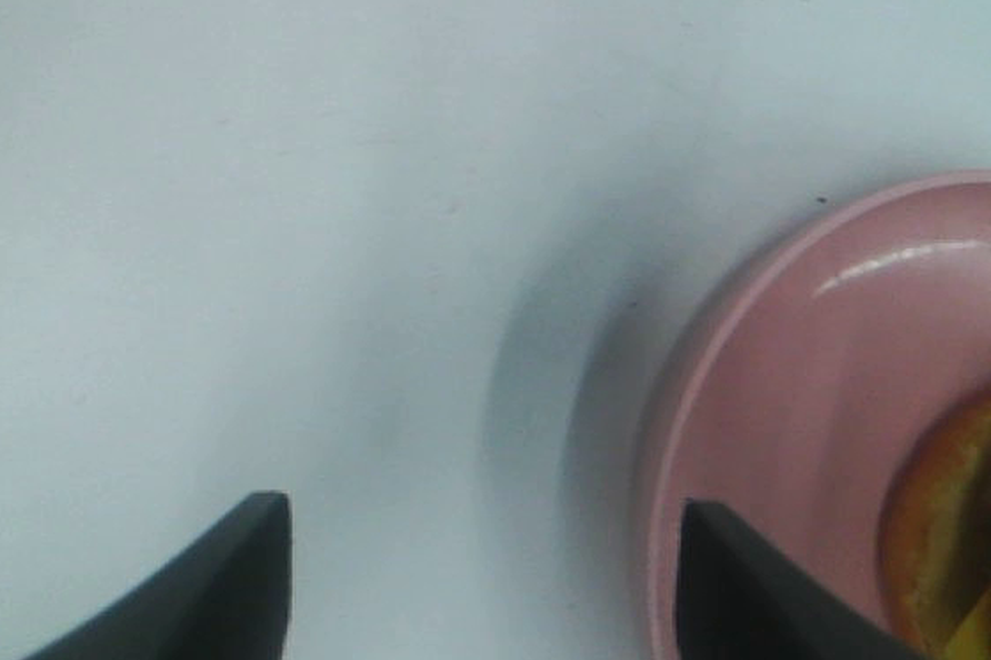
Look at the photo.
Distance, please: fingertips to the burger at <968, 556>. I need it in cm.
17.3 cm
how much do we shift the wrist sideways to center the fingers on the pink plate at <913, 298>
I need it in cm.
11.7 cm right
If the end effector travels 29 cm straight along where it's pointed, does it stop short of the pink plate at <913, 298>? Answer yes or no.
no
